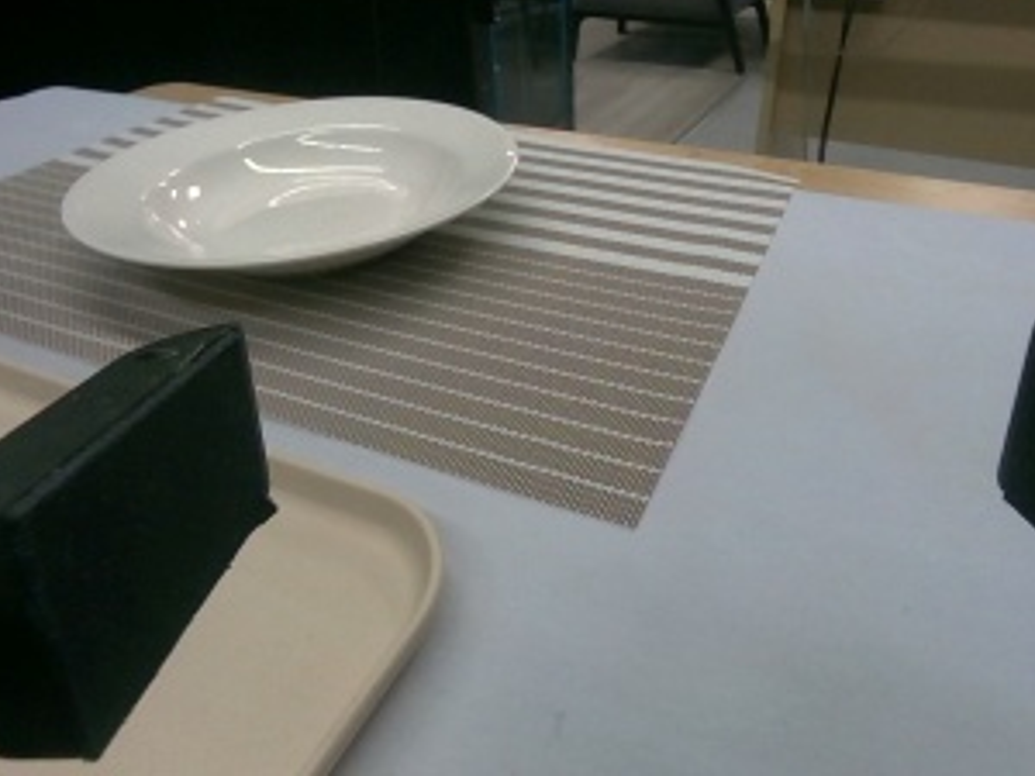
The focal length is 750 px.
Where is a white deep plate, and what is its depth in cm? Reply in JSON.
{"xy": [288, 187], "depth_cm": 41.8}
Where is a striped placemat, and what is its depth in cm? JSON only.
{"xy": [495, 353], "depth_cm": 29.8}
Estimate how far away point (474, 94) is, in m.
1.621
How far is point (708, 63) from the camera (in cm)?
330.3
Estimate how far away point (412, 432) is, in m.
0.259
